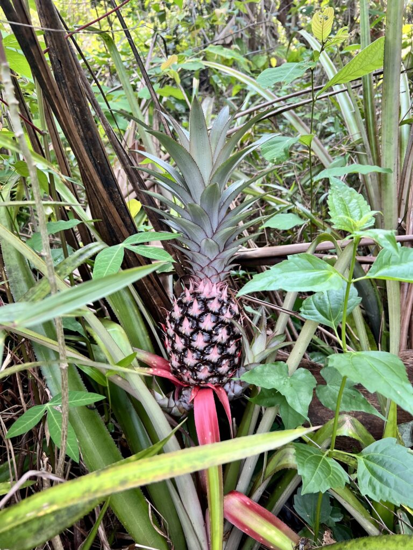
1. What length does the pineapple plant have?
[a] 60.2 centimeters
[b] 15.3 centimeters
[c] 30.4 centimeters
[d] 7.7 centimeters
[c] 30.4 centimeters
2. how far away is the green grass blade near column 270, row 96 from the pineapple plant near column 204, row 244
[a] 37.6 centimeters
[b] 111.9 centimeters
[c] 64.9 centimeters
[a] 37.6 centimeters
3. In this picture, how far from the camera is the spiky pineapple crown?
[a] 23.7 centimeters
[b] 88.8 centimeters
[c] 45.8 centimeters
[c] 45.8 centimeters
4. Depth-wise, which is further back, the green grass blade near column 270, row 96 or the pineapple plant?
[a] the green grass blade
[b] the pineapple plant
[a] the green grass blade
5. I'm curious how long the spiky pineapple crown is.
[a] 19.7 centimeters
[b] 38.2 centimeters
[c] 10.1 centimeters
[a] 19.7 centimeters
